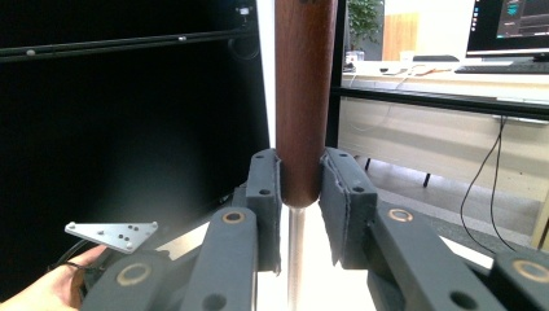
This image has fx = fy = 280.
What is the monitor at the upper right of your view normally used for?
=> Displaying a computer's output
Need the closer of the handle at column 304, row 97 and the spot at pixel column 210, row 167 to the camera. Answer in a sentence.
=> Between the handle at column 304, row 97 and the spot at pixel column 210, row 167, the one more in the foreground is the handle at column 304, row 97.
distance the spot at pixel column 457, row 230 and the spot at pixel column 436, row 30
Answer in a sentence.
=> Taking depth into account, the spot at pixel column 457, row 230 and the spot at pixel column 436, row 30 are 276 centimetres apart.
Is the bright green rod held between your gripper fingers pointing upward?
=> The rod between your fingers does extend upward, but it is dark brown rather than bright green.
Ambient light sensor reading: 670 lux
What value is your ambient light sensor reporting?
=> 670 lux
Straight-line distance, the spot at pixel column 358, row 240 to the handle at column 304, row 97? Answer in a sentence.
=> The actual distance between the spot at pixel column 358, row 240 and the handle at column 304, row 97 is close to 4 centimetres.
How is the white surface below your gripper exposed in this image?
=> It is very bright and looks overexposed, with little detail visible.
